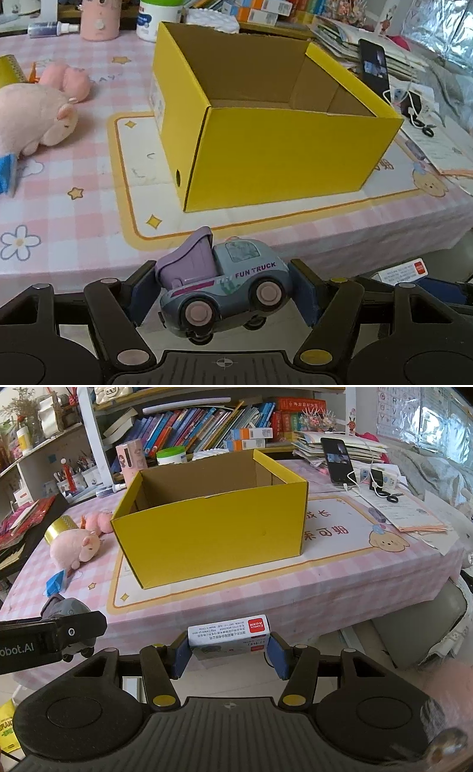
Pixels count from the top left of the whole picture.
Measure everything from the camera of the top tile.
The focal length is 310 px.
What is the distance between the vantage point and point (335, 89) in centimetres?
40.8

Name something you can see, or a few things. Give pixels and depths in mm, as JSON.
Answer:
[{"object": "grey-and-purple toy truck", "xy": [225, 287], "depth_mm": 116}, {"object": "pink plush pig", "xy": [28, 120], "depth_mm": 256}, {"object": "white jar", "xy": [158, 14], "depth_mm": 539}, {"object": "pink cylinder", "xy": [99, 2], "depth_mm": 479}]

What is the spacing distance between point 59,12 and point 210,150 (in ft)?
1.952

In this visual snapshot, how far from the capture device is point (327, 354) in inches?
2.41

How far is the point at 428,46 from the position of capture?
133.7cm

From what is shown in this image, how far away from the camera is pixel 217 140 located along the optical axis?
9.53 inches

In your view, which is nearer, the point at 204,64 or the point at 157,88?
the point at 157,88

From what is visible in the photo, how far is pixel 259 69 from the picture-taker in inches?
17.60

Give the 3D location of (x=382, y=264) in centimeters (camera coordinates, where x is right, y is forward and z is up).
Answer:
(25.7, 49.8, -12.7)

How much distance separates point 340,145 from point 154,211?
19.7 cm

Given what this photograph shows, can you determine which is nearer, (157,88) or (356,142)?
(356,142)

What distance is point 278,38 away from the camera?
1.373ft

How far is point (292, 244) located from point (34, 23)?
65.5 centimetres

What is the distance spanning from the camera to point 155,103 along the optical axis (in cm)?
38.0

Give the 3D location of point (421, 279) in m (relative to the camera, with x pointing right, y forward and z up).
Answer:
(0.132, 0.188, -0.062)

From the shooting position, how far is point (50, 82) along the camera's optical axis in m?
0.333

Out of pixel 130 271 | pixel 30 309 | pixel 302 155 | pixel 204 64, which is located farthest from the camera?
pixel 204 64

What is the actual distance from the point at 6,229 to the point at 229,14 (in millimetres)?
661
